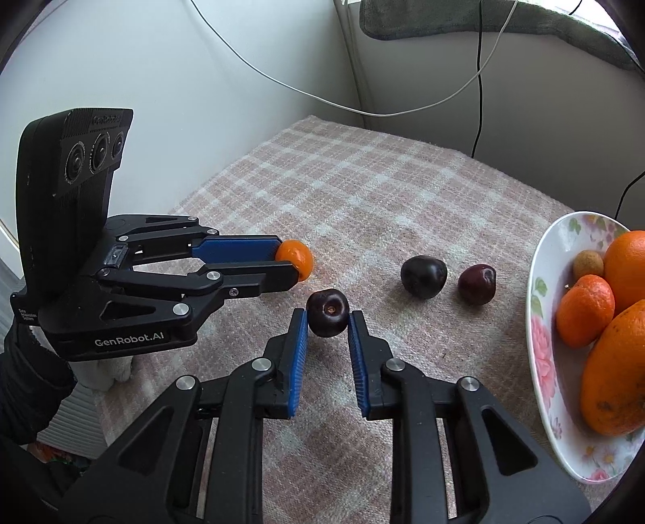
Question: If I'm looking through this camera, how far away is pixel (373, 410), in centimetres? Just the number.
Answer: 6.5

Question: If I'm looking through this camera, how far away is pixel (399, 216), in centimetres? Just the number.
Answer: 18.3

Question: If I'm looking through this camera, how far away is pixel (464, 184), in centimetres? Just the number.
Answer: 19.0

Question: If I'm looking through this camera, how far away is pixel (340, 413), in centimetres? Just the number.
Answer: 11.0

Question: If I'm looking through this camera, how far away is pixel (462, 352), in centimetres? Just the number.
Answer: 11.3

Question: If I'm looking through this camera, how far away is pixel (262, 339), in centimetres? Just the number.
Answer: 14.7

